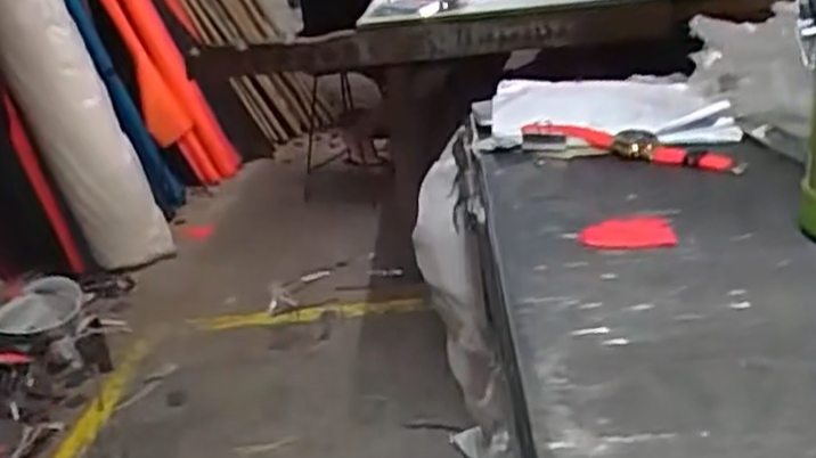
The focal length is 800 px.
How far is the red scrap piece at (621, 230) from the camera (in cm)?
68.6
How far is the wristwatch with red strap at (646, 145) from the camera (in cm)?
86.4
